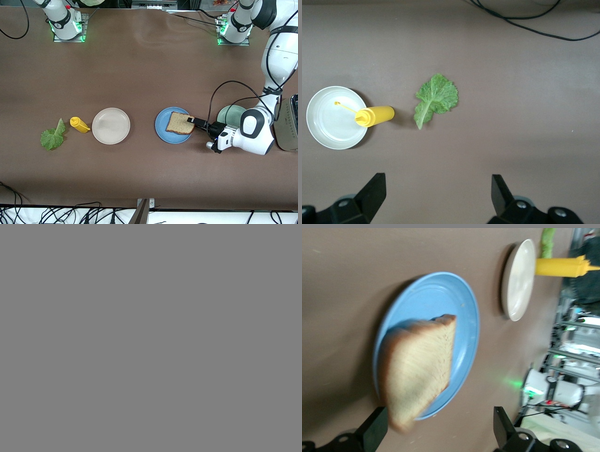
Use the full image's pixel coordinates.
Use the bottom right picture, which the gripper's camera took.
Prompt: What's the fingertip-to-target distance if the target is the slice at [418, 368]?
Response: approx 5.4 cm

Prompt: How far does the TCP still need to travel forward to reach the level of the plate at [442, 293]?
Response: 9.5 cm or so.

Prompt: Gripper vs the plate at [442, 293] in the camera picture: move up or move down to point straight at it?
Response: Up from the camera's view.

